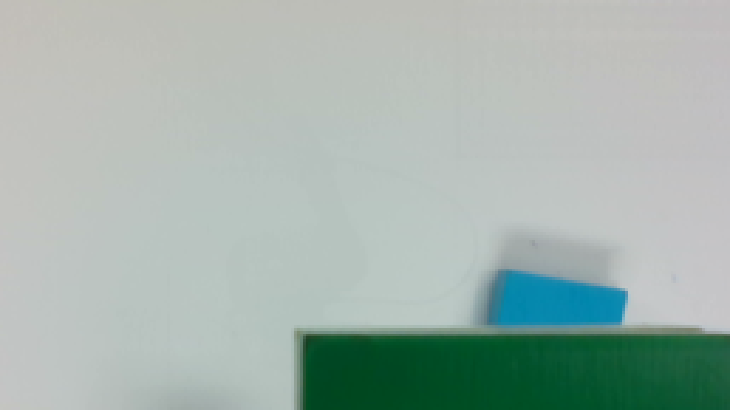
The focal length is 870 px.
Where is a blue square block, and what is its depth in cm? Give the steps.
Location: (530, 301)
Edge pixels: (493, 298), (626, 298)
Size in pixels = 626 - 493 = 133 px
True size ≈ 7.4 cm
Depth = focal length · true size / size in pixels = 870 · 7.4 / 133 = 48.4 cm
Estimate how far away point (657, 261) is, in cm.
51.6
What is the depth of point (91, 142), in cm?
50.3
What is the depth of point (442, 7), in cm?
50.5
